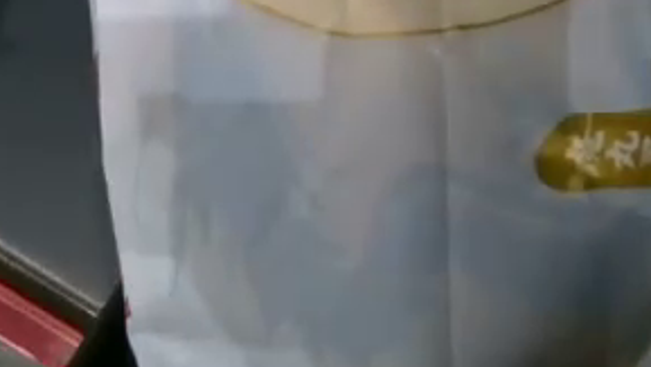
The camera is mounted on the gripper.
| the point at <50, 345> depth estimate | 263 millimetres |
| spatial distance the point at <93, 203> to the point at <50, 345> | 53 millimetres |
| estimated depth of the point at <93, 203> | 266 millimetres |
| the point at <57, 309> range from camera | 261 millimetres |
| 3D distance between the point at <57, 309> and the point at <59, 100> | 76 millimetres |
| the point at <59, 100> depth from viewpoint | 272 millimetres |
| the point at <82, 278> depth value | 260 millimetres |
